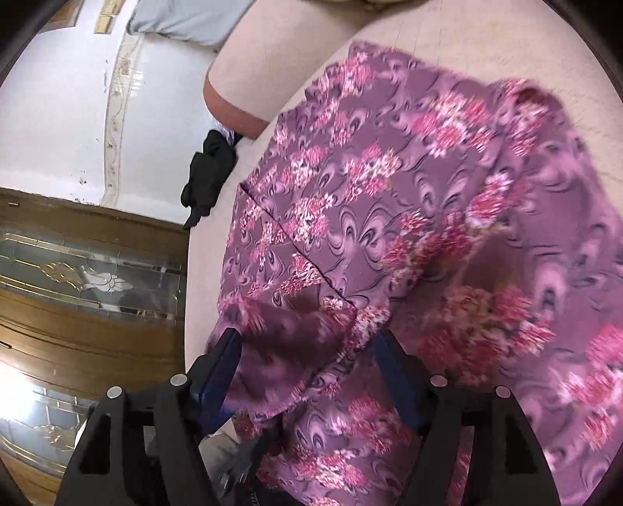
Looking at this photo, is the surface at x=161, y=251 or the surface at x=263, y=97 farther from where the picture was taken?
A) the surface at x=263, y=97
B) the surface at x=161, y=251
=> B
Quick one: the surface at x=414, y=240 nearer the lens than the surface at x=125, y=194?
A) No
B) Yes
=> B
what's the gap in depth from the surface at x=362, y=131 to the surface at x=332, y=133
A) 2.0 cm
B) 1.0 cm
C) 3.9 cm
=> C
So how far away from us is the surface at x=210, y=109 in this picture?
A) 35.1 cm
B) 52.3 cm
C) 15.8 cm
D) 23.5 cm
=> B
Measure the surface at x=414, y=240 to the surface at x=263, y=97, straight line.
A) 387.5 cm
B) 197.9 cm
C) 51.6 cm
D) 101.0 cm
=> C
